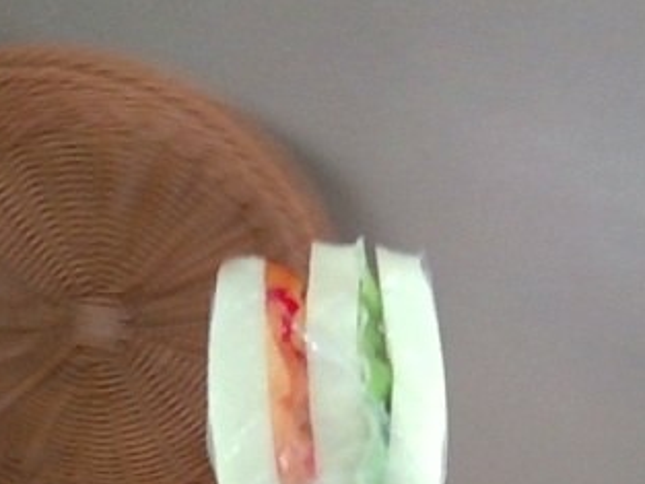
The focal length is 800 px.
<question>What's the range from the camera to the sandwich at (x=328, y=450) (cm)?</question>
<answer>The camera is separated from the sandwich at (x=328, y=450) by 15.7 cm.</answer>
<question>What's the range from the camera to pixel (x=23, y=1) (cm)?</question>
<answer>The depth of pixel (x=23, y=1) is 47.8 cm.</answer>
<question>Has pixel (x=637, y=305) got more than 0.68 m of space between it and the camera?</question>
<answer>no</answer>
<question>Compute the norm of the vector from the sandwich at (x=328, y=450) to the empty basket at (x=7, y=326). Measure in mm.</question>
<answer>The actual distance between the sandwich at (x=328, y=450) and the empty basket at (x=7, y=326) is close to 379 mm.</answer>
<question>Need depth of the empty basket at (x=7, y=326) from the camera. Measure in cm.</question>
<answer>From the viewpoint of this photo, the empty basket at (x=7, y=326) is 49.0 cm away.</answer>
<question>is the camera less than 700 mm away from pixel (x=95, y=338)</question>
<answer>yes</answer>
